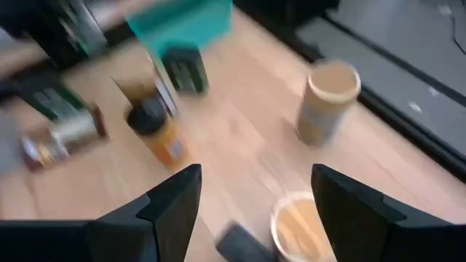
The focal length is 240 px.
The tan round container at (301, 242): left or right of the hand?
right
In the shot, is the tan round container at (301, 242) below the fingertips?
yes
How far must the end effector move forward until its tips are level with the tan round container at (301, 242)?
4.7 cm
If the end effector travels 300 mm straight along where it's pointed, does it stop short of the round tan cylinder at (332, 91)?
no
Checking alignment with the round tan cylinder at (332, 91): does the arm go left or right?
right
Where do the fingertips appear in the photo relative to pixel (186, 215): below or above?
above
